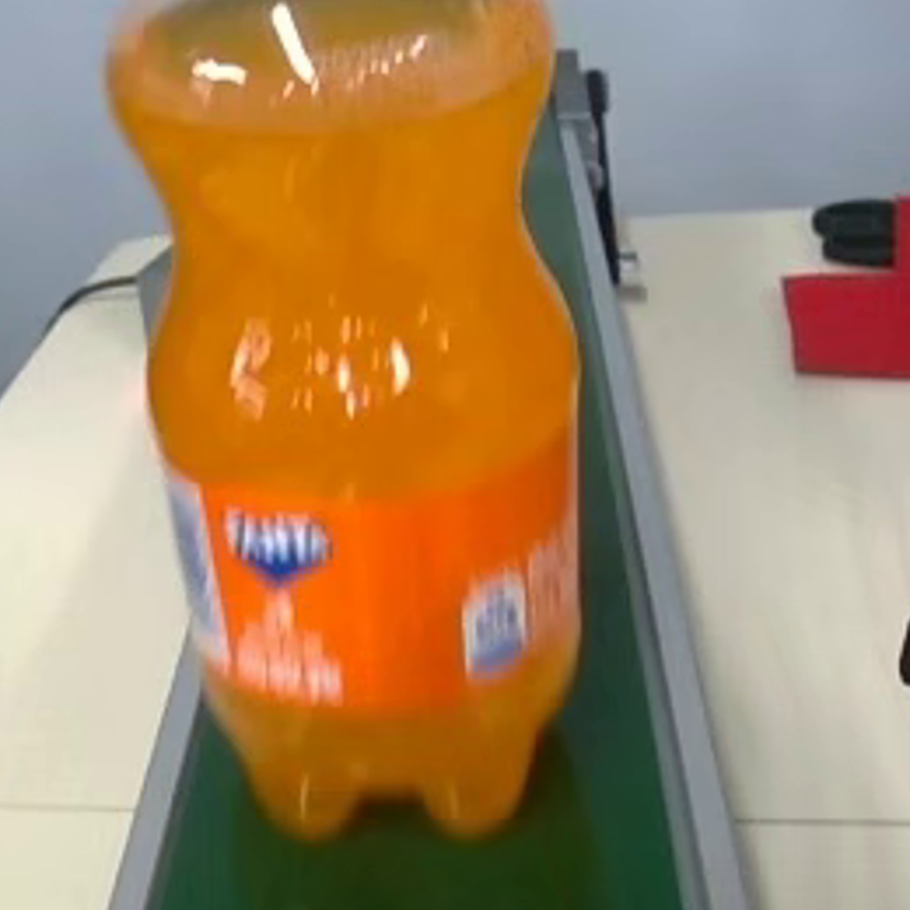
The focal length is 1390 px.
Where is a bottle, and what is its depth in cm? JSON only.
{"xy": [330, 64], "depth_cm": 17.2}
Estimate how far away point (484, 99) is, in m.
0.180
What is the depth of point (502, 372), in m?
0.191
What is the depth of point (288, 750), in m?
0.215
